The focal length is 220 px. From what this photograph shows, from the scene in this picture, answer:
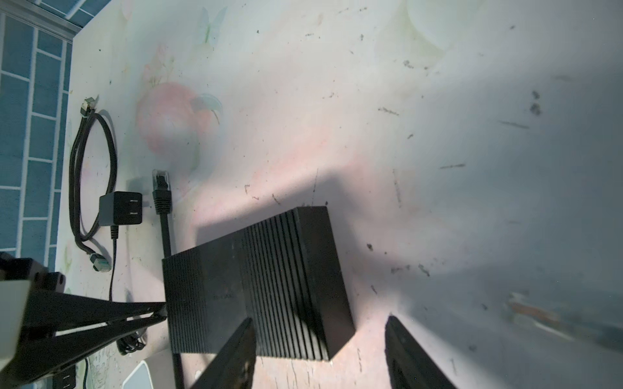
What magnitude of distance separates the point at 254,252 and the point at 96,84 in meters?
0.473

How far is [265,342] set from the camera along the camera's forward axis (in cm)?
11.3

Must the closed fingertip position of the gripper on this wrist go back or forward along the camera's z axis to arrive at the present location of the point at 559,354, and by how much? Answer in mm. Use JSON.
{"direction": "back", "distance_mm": 17}

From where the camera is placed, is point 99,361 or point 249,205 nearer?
point 249,205

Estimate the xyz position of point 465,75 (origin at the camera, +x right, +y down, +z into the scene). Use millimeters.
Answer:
(65, -52, 96)

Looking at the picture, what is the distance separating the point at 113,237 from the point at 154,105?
0.512ft

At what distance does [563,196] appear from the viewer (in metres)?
0.079

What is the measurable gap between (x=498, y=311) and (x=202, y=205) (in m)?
0.208

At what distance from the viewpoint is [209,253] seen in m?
0.141

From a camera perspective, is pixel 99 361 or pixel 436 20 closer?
pixel 436 20

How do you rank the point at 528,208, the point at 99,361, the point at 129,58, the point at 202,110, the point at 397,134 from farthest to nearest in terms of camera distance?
the point at 99,361 > the point at 129,58 > the point at 202,110 > the point at 397,134 > the point at 528,208

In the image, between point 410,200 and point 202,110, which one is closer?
point 410,200

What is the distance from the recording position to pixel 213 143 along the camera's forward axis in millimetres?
190

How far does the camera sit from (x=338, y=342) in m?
0.102

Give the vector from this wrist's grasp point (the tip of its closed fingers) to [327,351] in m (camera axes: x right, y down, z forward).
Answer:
(0.006, 0.010, 0.001)

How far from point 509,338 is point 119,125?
0.444m

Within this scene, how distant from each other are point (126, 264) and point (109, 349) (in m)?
0.128

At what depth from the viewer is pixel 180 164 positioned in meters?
0.218

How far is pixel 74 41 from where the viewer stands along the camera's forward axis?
1.500 ft

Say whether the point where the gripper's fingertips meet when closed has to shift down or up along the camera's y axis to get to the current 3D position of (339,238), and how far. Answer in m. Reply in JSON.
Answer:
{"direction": "up", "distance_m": 0.032}

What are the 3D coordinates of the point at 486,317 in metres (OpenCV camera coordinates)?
(0.069, 0.043, 0.089)

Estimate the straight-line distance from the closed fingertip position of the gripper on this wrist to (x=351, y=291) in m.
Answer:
0.032

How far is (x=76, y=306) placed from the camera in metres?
0.137

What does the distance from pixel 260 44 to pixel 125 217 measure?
0.744 feet

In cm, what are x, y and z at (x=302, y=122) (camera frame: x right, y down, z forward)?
(-0.9, -4.9, 14.1)

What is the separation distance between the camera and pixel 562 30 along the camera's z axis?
8.1 cm

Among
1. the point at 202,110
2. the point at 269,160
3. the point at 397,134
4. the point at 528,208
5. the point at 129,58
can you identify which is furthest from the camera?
the point at 129,58
